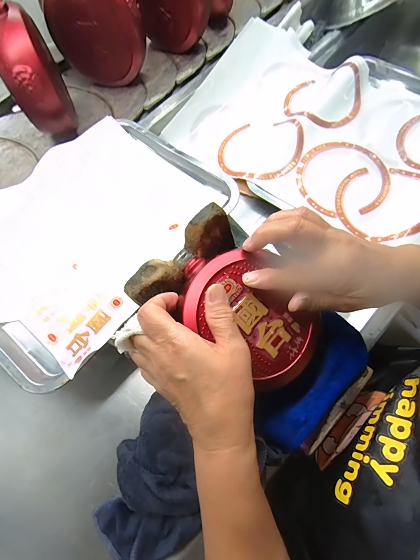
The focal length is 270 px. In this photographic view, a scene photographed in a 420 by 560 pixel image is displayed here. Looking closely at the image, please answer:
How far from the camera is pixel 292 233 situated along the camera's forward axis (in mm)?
224

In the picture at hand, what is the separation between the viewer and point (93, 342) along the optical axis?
300 millimetres

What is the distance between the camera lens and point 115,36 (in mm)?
488

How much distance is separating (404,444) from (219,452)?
0.156 meters

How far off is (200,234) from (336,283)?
0.132 m

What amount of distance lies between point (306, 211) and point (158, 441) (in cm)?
27.2

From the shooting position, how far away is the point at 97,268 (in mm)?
367

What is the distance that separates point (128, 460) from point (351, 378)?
0.251m

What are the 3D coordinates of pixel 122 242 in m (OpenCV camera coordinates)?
(-0.112, -0.043, 0.383)

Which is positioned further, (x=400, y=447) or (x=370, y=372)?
(x=370, y=372)

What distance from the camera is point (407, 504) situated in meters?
0.164

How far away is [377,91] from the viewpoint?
0.518 metres

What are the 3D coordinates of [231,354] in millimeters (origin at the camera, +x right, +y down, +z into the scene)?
(17, 58, 197)

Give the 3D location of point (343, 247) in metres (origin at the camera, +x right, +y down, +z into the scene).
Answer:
(0.113, -0.024, 0.225)

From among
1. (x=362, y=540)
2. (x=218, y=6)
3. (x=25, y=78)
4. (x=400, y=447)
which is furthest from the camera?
(x=218, y=6)

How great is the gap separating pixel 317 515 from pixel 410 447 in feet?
0.388

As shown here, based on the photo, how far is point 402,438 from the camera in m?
0.200

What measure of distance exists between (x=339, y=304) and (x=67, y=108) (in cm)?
48.9

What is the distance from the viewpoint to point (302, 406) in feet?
0.834

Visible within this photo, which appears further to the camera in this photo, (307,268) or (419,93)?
(419,93)

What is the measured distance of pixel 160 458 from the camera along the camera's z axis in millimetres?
265

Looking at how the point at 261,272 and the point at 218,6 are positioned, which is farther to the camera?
the point at 218,6

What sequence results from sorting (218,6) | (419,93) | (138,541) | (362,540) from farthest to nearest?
(218,6) > (419,93) > (138,541) > (362,540)
